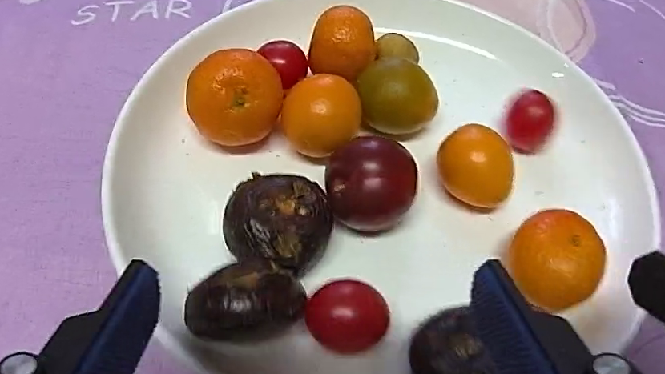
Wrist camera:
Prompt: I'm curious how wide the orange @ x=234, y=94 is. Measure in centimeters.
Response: 4.4 centimeters

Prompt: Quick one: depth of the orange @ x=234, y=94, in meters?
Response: 0.213 meters

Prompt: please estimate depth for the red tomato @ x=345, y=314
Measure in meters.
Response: 0.159 meters

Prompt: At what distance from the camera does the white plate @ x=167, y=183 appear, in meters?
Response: 0.219 meters

